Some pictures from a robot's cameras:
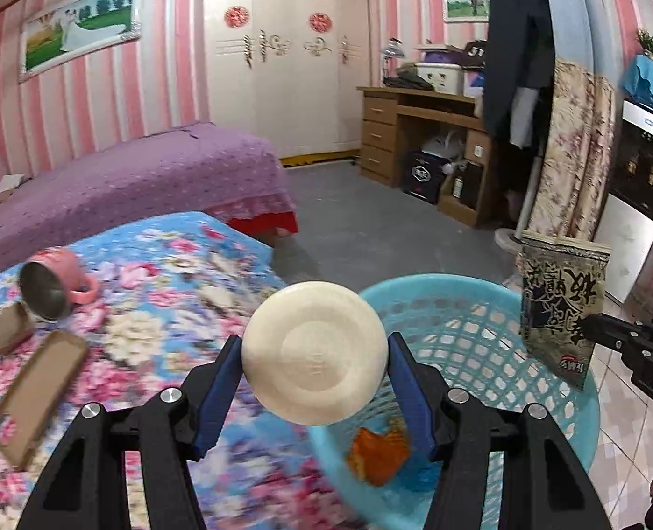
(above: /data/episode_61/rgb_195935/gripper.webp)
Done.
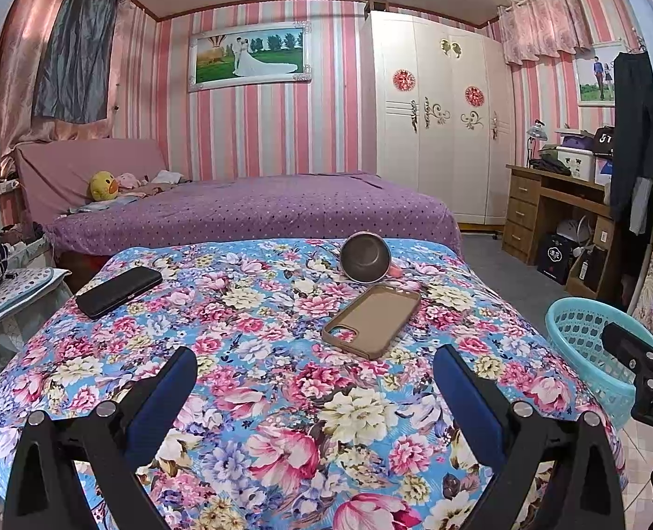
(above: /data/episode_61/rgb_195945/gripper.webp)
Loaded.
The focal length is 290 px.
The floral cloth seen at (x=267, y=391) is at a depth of 23.7 centimeters.
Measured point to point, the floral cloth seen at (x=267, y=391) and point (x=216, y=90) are 321.3 centimeters apart.
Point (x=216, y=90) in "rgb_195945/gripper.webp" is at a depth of 251.3 centimeters.
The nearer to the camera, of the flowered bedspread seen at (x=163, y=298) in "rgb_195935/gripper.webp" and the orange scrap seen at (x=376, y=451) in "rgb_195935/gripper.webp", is the flowered bedspread.
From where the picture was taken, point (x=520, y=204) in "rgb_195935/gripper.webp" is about 138.7 centimeters away.
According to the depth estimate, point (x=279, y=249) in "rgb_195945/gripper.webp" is 54.2 centimeters from the camera.
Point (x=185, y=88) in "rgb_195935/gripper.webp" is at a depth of 213.2 centimeters.
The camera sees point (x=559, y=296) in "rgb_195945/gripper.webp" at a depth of 137.2 centimeters.
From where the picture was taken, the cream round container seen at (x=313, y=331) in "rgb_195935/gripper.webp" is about 10.5 centimeters away.
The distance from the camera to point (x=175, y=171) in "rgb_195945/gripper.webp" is 278.4 centimeters.
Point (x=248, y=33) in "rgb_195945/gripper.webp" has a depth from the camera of 228.0 centimeters.
